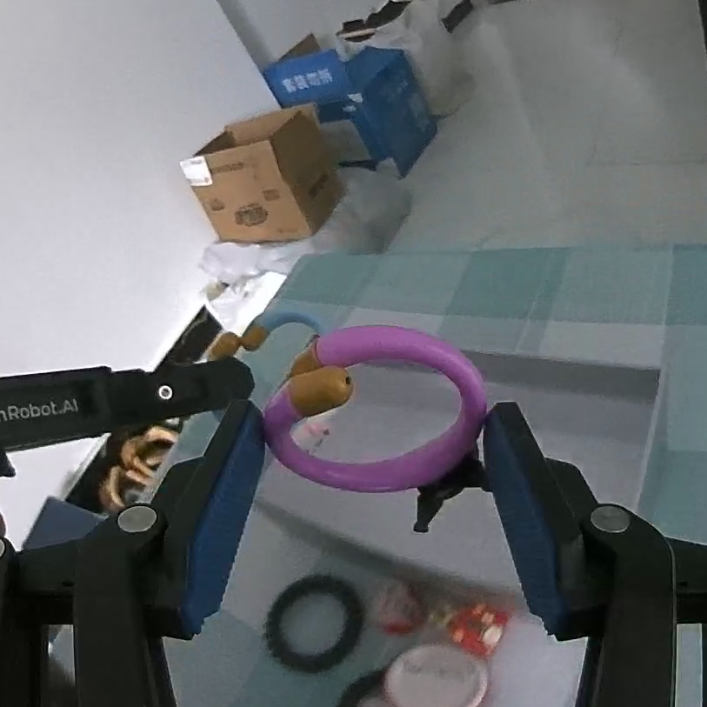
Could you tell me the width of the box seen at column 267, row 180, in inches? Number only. 11.6
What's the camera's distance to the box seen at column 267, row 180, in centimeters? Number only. 101.0
